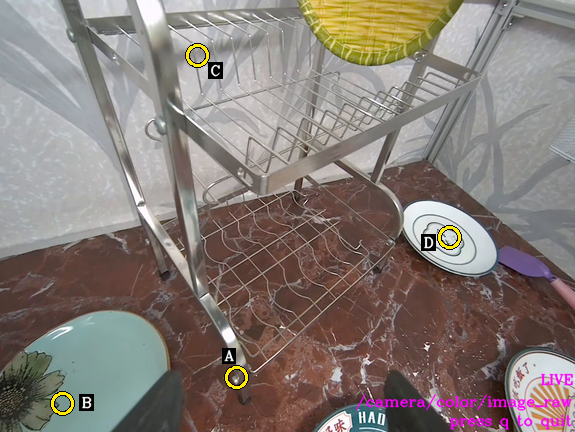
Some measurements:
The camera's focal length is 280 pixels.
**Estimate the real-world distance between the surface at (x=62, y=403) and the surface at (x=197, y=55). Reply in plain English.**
That's roughly 47.4cm.

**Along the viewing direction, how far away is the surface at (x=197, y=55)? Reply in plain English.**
I'd estimate 44.5cm.

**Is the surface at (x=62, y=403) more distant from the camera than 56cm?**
No

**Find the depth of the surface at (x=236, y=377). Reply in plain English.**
Maybe 29.6cm.

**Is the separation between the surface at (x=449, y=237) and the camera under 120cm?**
Yes

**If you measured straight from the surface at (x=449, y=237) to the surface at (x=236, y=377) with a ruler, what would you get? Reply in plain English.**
Roughly 52.9cm.

